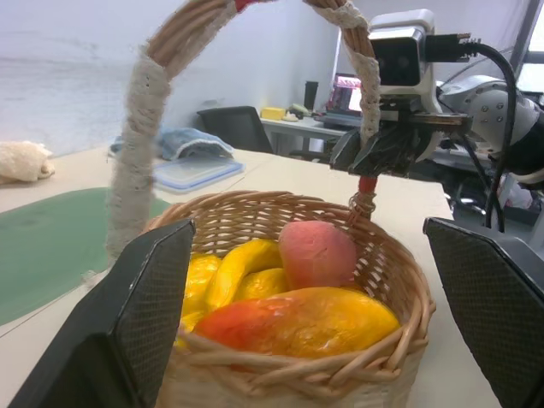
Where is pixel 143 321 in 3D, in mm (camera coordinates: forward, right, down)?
(64, -25, 22)

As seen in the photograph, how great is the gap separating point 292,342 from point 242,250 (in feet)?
0.42

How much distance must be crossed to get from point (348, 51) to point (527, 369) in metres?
0.20

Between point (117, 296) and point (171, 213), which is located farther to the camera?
point (171, 213)

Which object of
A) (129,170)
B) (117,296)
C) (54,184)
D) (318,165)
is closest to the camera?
(117,296)

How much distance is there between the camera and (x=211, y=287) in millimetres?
252

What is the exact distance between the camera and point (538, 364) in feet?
0.20

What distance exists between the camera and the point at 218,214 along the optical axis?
12.23 inches

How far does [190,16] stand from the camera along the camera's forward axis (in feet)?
0.47

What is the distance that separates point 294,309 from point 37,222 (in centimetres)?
46.3

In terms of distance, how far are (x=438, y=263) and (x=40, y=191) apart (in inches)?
26.77

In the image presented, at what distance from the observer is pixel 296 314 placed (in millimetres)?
187

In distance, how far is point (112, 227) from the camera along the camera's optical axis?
16.6 centimetres

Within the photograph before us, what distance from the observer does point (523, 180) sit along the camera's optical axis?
1.122 ft

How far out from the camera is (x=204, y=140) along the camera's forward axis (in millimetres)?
796

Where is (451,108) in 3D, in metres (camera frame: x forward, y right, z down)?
(0.322, 0.171, -0.092)

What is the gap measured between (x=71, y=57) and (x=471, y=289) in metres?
0.98

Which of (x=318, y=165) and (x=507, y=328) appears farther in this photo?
(x=318, y=165)

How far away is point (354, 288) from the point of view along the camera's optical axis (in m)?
0.28

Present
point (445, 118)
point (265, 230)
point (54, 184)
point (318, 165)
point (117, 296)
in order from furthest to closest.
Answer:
1. point (318, 165)
2. point (54, 184)
3. point (265, 230)
4. point (445, 118)
5. point (117, 296)

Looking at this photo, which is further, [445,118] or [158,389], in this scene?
[445,118]

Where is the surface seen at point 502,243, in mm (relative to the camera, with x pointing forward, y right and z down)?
(73, 50, 9)

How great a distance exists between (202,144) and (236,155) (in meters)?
0.12
